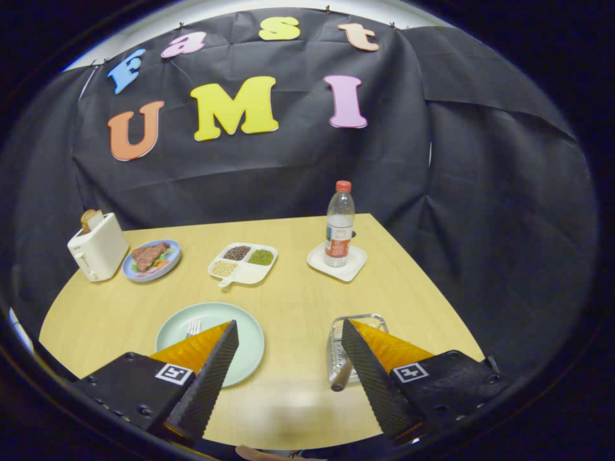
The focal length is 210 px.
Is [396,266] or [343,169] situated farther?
[343,169]

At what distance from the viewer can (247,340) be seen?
0.966 feet

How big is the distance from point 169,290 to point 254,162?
0.63m

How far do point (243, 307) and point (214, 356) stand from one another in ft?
1.07

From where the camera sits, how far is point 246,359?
25.7 centimetres

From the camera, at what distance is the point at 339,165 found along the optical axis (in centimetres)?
85.4

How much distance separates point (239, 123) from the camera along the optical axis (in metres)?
0.70

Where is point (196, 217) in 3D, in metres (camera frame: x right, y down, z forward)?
(-0.492, -0.071, 0.830)

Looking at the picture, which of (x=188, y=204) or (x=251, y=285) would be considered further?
(x=188, y=204)

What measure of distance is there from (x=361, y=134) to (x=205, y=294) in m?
0.90

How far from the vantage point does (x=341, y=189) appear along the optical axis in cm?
42.2

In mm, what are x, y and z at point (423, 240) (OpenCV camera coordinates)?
(609, 55, 963)

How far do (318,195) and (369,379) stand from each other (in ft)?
2.84

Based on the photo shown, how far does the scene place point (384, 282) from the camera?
0.44 metres

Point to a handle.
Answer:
[341,377]

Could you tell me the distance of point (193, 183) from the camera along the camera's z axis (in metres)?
0.76

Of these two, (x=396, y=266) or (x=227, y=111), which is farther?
(x=227, y=111)

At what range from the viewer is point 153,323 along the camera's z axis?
0.969 feet
